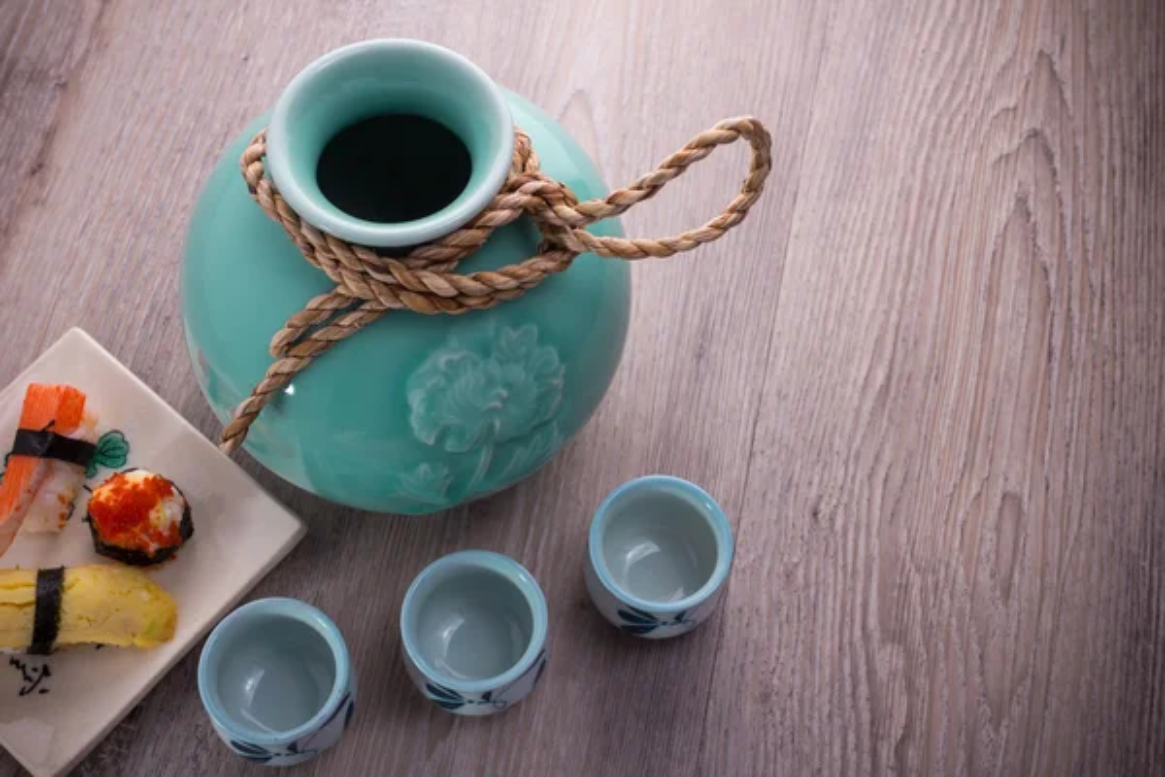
Estimate the distance from the camera to the spot at (134, 35). (Unit: cm) No need to be exact. Write numbers in words.

sixty-five centimetres

Find the depth of the white ceramic sake cup at (276, 682). (Unit: cm) No need to be exact. Write numbers in words.

fifty-four centimetres

If I'm looking through this camera, how far away is the sake cup at (474, 632)? (Unit: cm) No need to be exact. Write numbers in words.

fifty-six centimetres

If I'm looking through this camera, how far away is the braided rope loop at (445, 253)? (Unit: cm) No need to be exact. Write numbers in words.

forty-six centimetres

